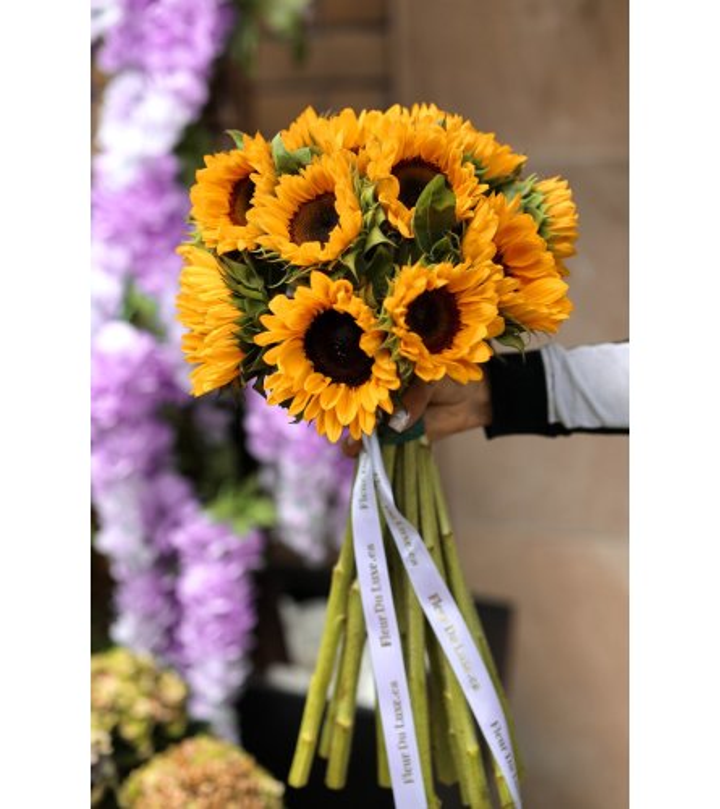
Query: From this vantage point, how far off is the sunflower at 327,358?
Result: 145.6cm
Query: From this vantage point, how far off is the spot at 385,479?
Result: 157.2cm
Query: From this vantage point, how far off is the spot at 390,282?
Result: 142.1cm
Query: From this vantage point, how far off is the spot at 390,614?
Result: 157.7cm
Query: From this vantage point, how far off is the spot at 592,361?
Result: 169.9cm
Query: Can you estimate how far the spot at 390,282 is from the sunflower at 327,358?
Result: 9.8cm
